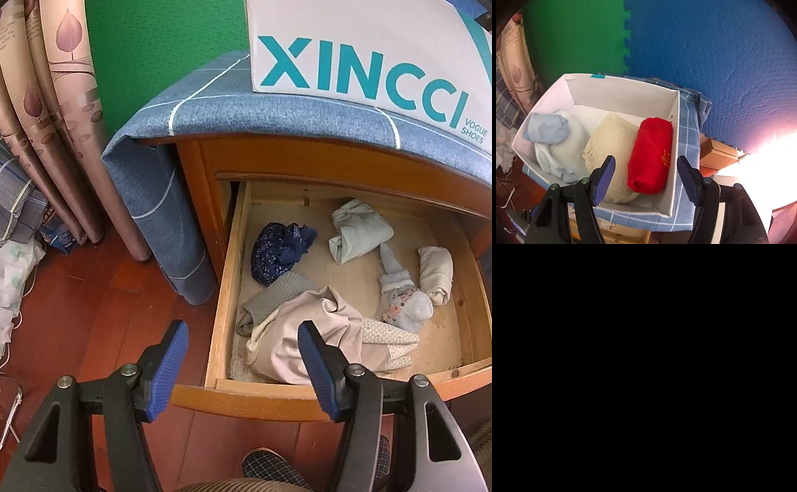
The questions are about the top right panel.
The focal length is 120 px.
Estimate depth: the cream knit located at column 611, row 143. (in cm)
18.0 cm
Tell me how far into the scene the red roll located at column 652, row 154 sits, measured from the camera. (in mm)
151 mm
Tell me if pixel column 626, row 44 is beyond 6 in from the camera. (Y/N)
Y
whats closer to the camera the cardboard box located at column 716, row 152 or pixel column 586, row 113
pixel column 586, row 113
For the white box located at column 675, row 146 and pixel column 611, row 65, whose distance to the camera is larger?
pixel column 611, row 65
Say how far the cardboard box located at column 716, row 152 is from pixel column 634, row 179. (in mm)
630 mm
